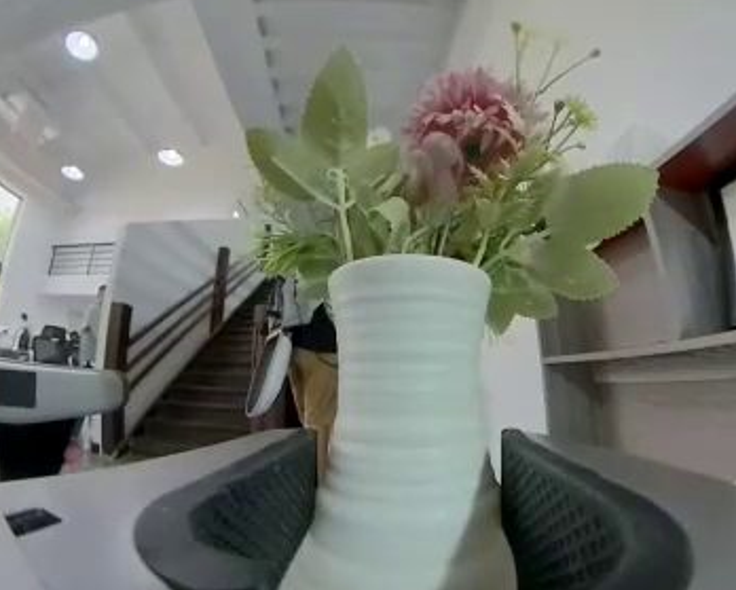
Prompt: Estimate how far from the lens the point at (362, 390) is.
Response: 3.5 inches

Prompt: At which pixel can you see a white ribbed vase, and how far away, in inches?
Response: (400, 451), 3.2 inches

